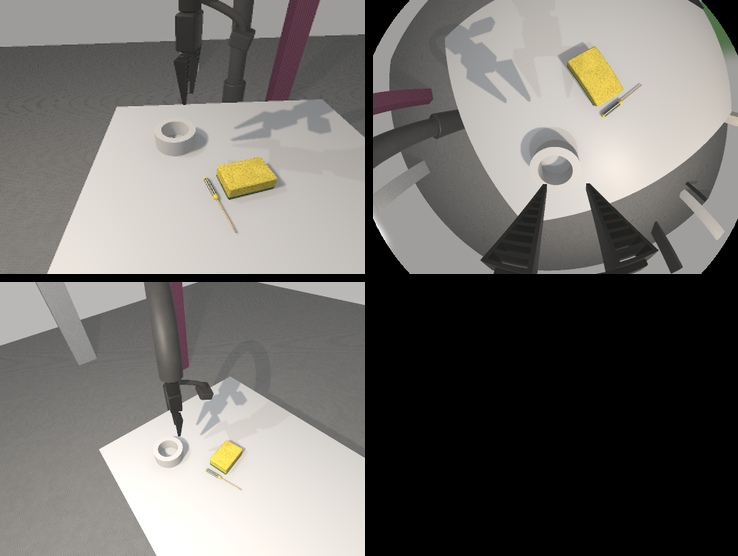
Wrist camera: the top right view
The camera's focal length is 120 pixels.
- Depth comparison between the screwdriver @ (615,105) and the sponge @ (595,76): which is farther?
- the screwdriver
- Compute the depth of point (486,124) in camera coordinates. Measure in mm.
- approx. 289 mm
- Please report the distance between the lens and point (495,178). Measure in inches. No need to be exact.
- approx. 13 in
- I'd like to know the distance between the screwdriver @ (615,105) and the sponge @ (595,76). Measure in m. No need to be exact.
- approx. 0.08 m
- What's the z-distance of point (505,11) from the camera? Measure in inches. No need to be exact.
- approx. 8 in
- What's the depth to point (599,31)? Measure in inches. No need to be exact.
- approx. 8 in
